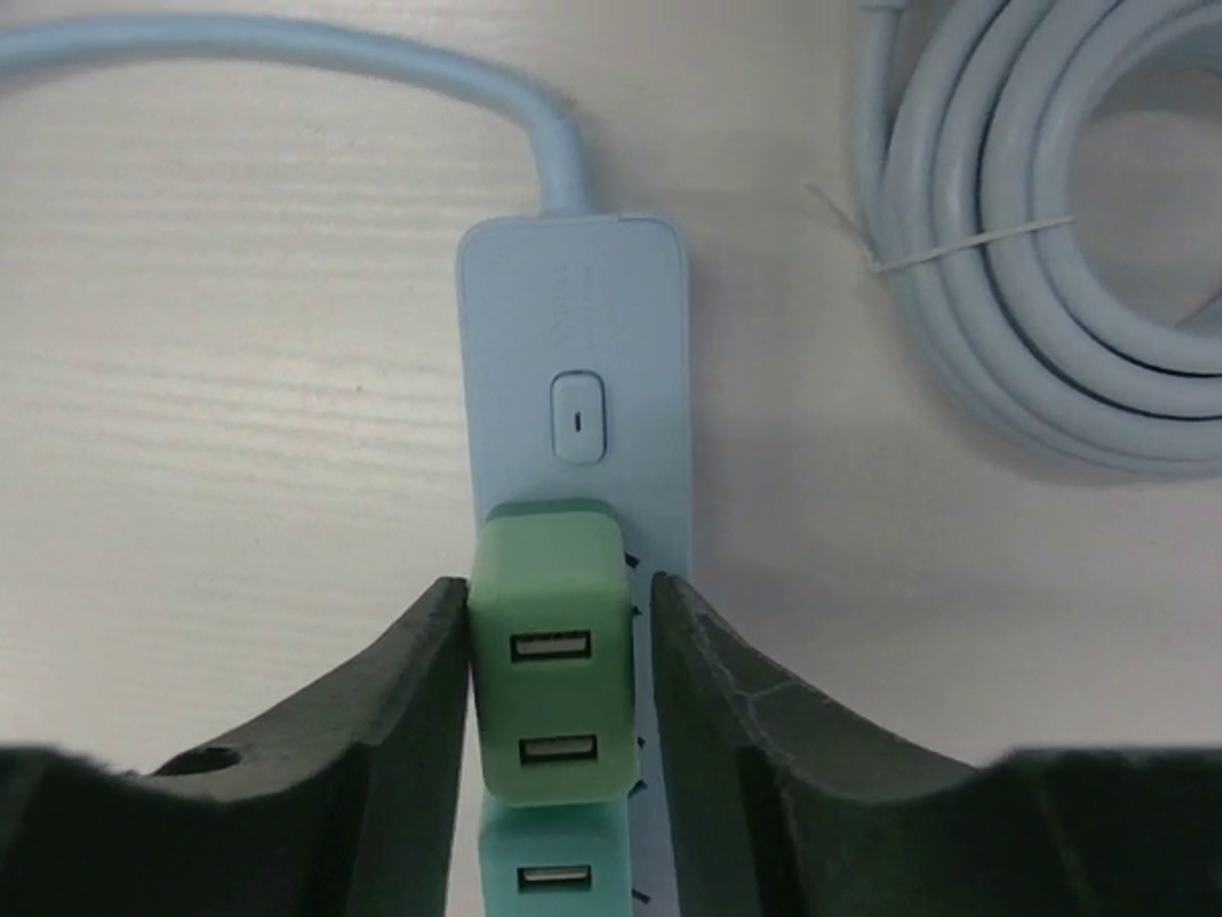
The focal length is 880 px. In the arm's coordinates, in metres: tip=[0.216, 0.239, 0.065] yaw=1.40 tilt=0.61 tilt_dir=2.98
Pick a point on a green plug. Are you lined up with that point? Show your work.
Green plug: at (550, 600)
Going straight down, the gripper lands at: (558, 591)
Error right in the picture: about -0.002 m
Error up in the picture: about 0.004 m
Picture right, in the arm's axes = (cos(yaw), sin(yaw)) = (cos(1.40), sin(1.40)) = (0.170, 0.985)
Picture up, in the arm's axes = (-sin(yaw), cos(yaw)) = (-0.985, 0.170)
Move = error right * picture right + error up * picture up = -0.002 * (0.170, 0.985) + 0.004 * (-0.985, 0.170) = (-0.004, -0.001) m
Target = tip + move = (0.216, 0.239) + (-0.004, -0.001) = (0.212, 0.238) m
Length of the move = sqrt((-0.004)^2 + (-0.001)^2) = 0.004 m
Lined up (within 0.02 m)? 0.004 < 0.02, so yes
